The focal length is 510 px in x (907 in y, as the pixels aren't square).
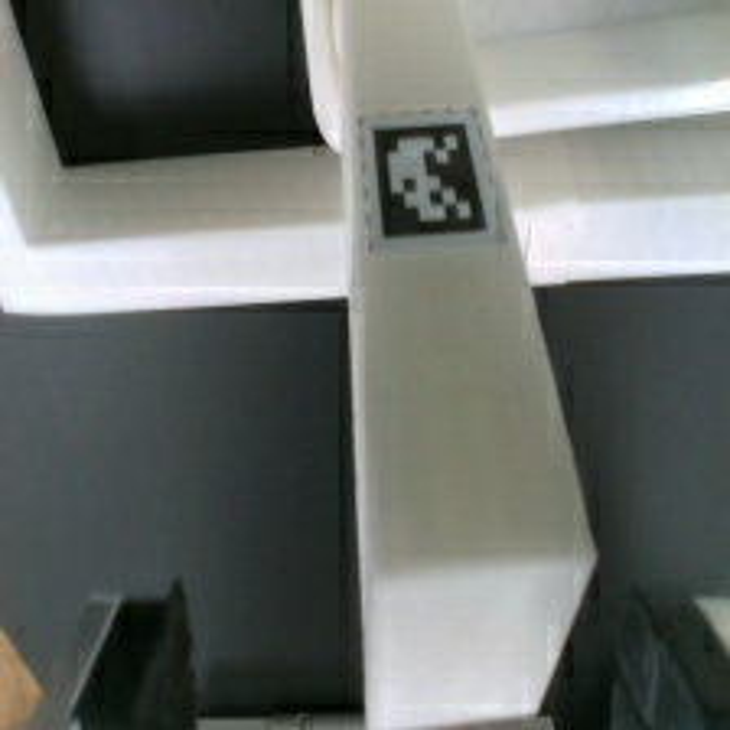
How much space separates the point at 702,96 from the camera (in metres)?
0.175

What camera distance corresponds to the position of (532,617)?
0.248ft

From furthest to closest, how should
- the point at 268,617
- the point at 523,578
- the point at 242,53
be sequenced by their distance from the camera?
the point at 268,617 → the point at 242,53 → the point at 523,578

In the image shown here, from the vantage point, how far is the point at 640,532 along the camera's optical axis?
0.310 metres

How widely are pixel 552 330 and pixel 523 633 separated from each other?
0.183 m

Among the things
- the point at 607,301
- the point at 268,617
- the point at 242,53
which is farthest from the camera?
the point at 268,617

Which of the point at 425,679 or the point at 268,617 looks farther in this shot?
the point at 268,617

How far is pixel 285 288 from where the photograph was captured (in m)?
0.199

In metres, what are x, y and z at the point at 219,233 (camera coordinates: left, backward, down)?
(0.056, -0.192, -0.026)

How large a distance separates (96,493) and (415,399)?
0.284 meters

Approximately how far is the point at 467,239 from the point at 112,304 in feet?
0.525

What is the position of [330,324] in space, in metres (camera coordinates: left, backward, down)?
(0.019, -0.247, -0.010)

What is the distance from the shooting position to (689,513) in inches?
11.87

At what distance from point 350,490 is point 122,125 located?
0.160 metres

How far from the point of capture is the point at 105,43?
0.193 metres

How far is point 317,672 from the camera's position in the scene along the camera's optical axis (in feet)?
1.278

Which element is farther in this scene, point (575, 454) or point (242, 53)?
point (575, 454)

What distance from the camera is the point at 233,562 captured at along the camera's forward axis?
1.088 feet

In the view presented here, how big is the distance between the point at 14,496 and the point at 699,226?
361mm

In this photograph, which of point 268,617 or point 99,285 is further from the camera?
point 268,617

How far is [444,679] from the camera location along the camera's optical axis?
0.269 feet

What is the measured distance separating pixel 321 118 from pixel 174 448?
15.7 centimetres

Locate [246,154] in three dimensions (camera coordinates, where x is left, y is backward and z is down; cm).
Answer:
(5.0, -20.9, -4.7)
